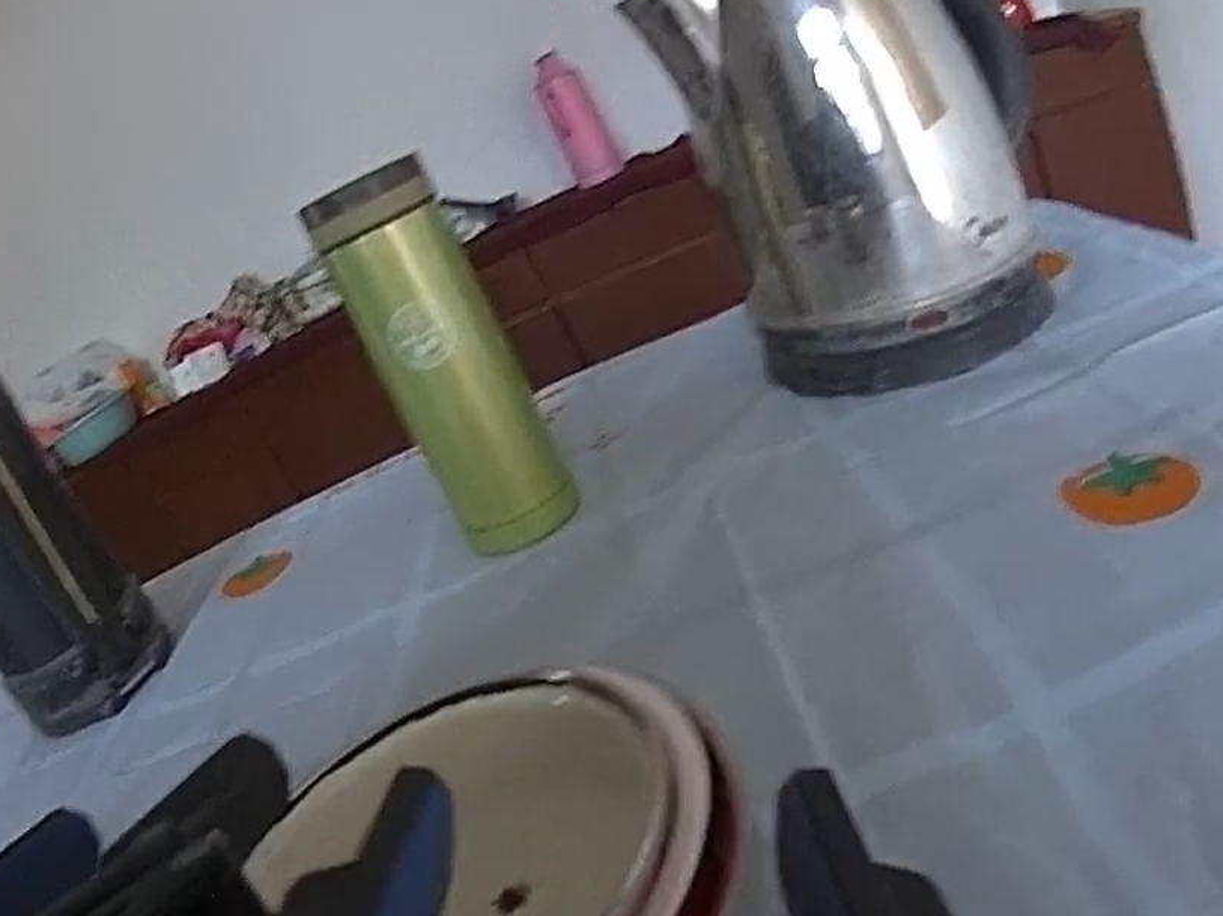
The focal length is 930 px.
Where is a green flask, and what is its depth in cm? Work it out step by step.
Position in the image: (453, 376)
Edges: (386, 390), (503, 331)
Apparent size = sqrt((503 - 386)**2 + (390 - 331)**2) = 131 px
True size ~ 5.8 cm
Depth = focal length * true size / apparent size = 930 * 5.8 / 131 = 41.2 cm
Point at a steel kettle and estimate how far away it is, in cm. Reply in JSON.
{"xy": [846, 65], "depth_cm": 35.5}
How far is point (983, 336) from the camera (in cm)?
38.7
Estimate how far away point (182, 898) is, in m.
0.108
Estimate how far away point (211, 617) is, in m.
0.543
